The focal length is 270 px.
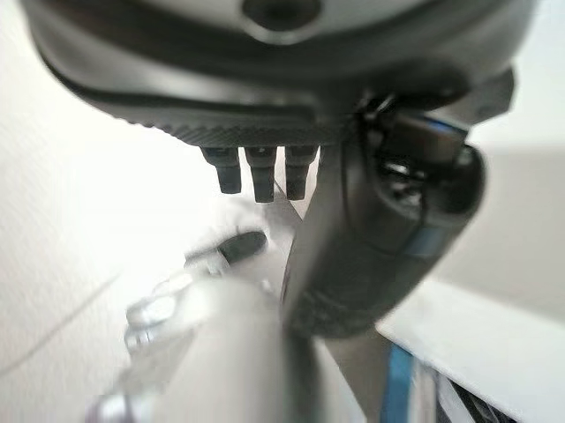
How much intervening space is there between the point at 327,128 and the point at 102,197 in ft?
2.335

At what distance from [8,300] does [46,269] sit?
8.8cm

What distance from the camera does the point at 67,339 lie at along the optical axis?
0.561 m

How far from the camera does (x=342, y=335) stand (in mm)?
85

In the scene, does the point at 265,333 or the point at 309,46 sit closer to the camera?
the point at 309,46

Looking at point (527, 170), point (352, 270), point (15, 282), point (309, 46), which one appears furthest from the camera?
point (15, 282)

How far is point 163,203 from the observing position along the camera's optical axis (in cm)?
65.4

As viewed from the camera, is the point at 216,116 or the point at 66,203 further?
the point at 66,203

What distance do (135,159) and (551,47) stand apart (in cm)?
73.0

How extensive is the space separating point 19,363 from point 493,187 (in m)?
0.833

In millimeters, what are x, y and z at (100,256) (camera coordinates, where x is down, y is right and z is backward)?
(78, -435, -599)

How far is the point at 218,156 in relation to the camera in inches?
4.80

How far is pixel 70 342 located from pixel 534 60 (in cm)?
80.1

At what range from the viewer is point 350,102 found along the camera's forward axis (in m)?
0.054

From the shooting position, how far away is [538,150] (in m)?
0.135

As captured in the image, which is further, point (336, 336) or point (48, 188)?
point (48, 188)

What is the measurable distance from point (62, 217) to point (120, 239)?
12.3 centimetres

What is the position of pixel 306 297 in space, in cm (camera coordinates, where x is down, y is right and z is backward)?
(2.2, 0.3, -7.8)

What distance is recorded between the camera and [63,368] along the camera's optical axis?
21.82 inches

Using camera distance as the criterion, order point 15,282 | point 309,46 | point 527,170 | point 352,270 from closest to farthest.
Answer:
point 309,46 → point 352,270 → point 527,170 → point 15,282

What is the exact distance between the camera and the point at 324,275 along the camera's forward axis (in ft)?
0.237

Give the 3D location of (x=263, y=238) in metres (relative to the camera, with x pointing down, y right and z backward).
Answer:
(0.042, -0.082, -0.692)

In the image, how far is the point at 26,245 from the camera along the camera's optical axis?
0.555 m
